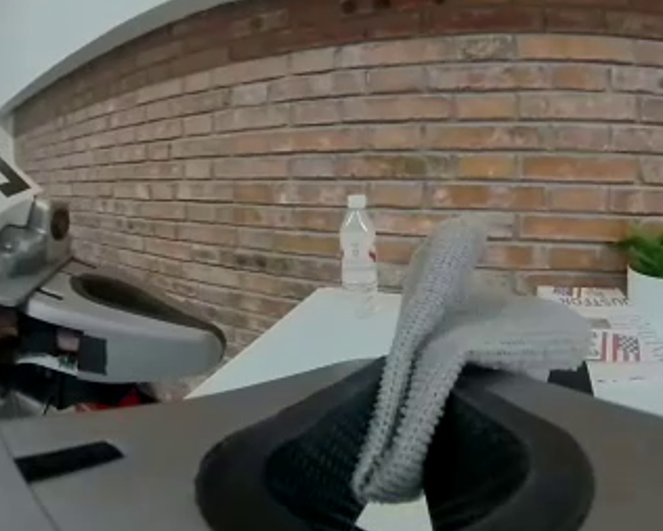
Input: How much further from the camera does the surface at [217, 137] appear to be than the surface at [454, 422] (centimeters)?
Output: 70.3 cm.
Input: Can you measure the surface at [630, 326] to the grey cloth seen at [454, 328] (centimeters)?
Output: 50.8 cm.
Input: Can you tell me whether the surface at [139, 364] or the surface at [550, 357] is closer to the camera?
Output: The surface at [550, 357].
